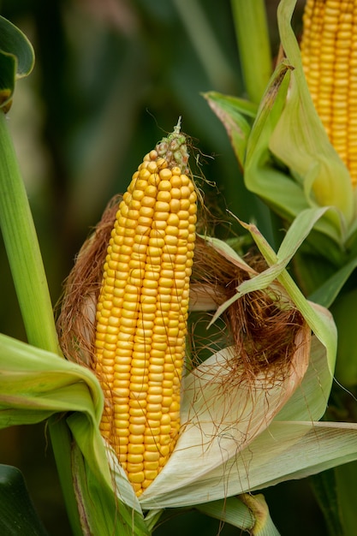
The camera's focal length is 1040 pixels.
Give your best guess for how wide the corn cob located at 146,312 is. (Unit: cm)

roughly 4.3 cm

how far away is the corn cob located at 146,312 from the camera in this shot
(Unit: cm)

roughly 51.4 cm

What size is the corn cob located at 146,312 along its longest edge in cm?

roughly 17.5 cm

